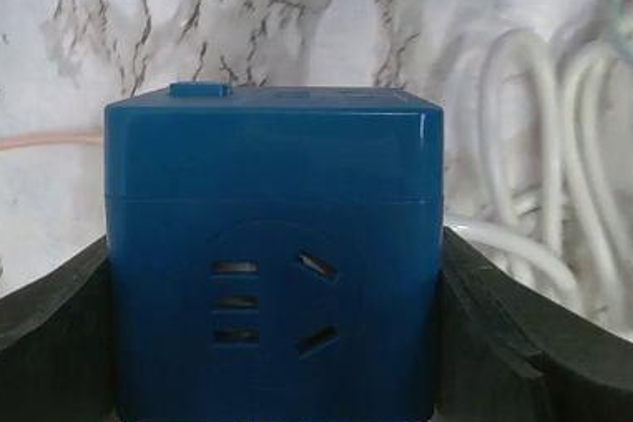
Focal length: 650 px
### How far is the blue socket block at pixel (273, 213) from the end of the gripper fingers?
Approximately 1.6 inches.

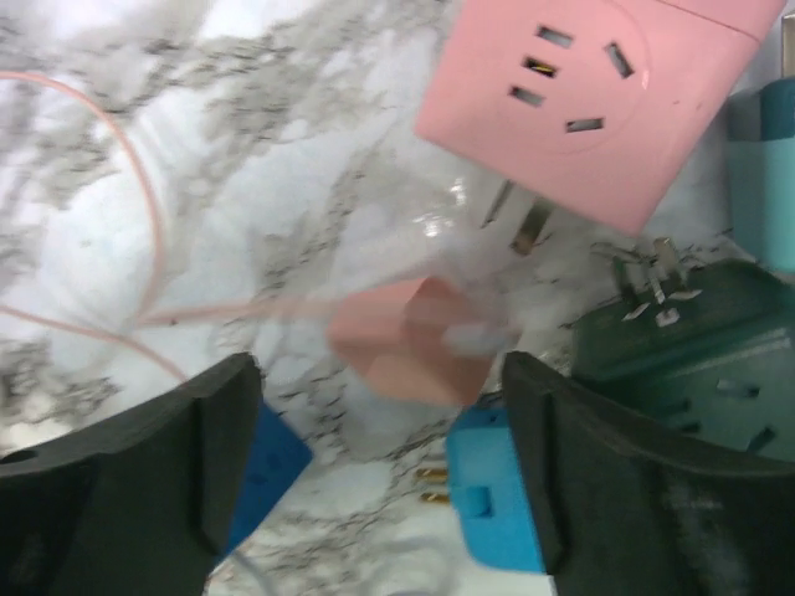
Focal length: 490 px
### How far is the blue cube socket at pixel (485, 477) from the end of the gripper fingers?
Approximately 2.8 inches.

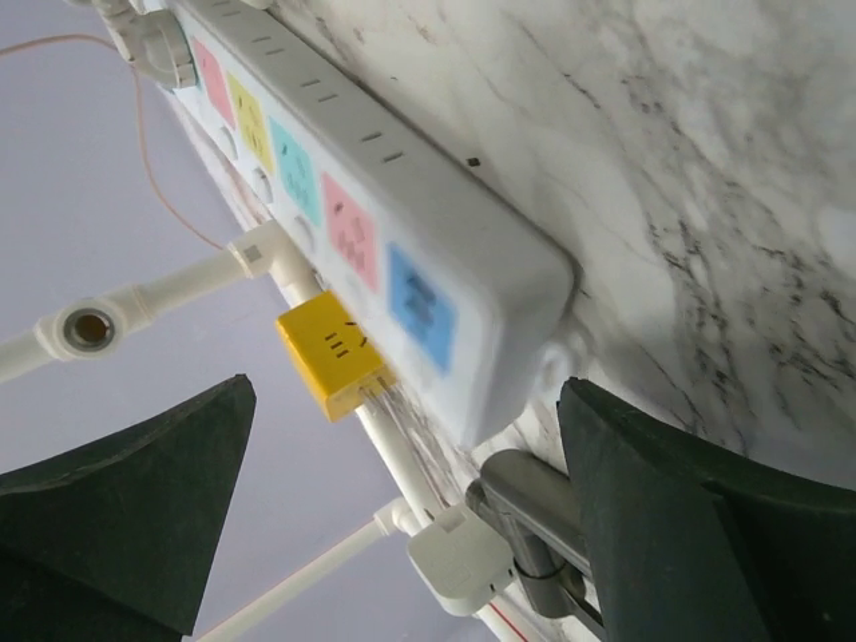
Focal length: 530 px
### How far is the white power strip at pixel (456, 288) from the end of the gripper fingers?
Approximately 1.3 inches.

